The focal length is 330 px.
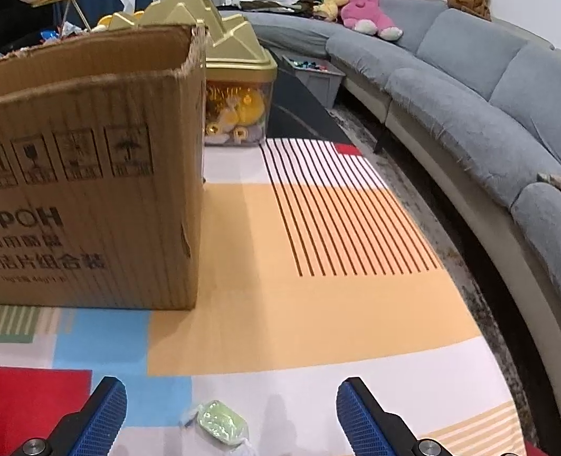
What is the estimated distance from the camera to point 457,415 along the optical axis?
17.2 centimetres

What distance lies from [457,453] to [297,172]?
298 mm

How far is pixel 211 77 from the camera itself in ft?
1.00

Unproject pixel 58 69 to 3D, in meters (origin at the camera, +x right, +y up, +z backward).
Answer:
(-0.168, 0.140, -0.197)

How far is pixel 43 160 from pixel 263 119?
10.99 inches

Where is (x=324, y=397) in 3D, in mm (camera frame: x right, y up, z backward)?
(29, -97, -172)

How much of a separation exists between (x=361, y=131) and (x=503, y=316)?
1.04 metres

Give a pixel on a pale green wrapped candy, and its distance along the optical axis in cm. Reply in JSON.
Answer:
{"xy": [222, 423], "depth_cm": 14.2}

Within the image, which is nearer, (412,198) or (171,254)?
(171,254)

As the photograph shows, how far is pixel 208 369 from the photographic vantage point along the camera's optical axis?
0.17 metres

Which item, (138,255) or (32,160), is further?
(138,255)

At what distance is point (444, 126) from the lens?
0.84m

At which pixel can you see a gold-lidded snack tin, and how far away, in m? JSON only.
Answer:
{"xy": [235, 80], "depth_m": 0.309}

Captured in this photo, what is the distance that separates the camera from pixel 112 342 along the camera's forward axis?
0.17 metres

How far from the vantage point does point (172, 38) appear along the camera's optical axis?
0.21m

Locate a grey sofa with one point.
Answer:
(517, 101)

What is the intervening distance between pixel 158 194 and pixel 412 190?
119.3cm

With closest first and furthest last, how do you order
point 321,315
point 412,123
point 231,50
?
point 321,315 → point 231,50 → point 412,123

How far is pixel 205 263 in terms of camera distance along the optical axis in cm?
23.3

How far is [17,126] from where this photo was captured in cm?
9.6
